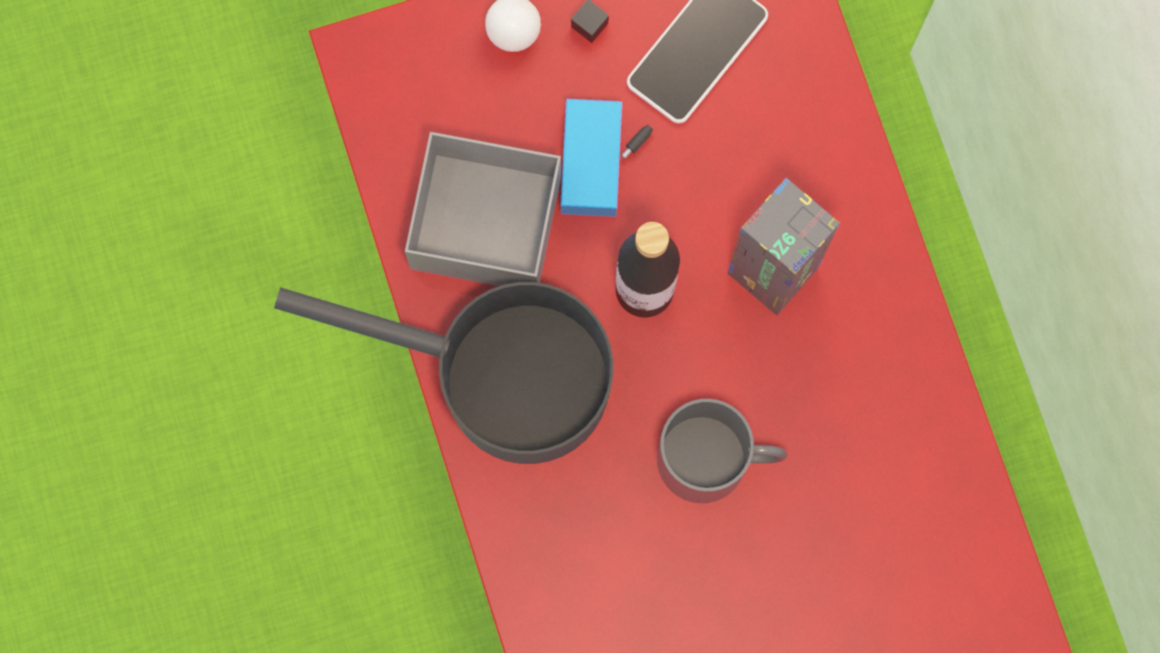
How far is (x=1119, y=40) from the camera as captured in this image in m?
2.46

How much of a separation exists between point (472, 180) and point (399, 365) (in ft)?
2.96

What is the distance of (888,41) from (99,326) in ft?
3.90

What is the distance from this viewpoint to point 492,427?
2385 millimetres

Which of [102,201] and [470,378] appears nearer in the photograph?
[470,378]

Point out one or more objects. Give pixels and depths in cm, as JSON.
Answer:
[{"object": "ball", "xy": [513, 24], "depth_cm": 241.1}, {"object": "plug", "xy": [638, 140], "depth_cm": 243.3}]

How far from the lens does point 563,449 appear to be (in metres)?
2.32

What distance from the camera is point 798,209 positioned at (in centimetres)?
222.3

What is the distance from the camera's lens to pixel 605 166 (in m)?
2.40

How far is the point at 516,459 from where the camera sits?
234.4cm

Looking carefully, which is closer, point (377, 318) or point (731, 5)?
point (377, 318)

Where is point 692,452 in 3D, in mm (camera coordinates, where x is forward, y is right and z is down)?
(2381, 113, 126)

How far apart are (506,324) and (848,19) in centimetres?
118.1

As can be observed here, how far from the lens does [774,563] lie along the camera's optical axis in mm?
2364

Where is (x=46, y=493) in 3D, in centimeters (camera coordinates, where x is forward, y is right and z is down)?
(326.8, -73.5, 23.0)

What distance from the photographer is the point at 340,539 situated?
10.686 feet

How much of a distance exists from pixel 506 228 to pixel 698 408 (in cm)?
28.0

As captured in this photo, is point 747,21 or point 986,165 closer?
point 747,21
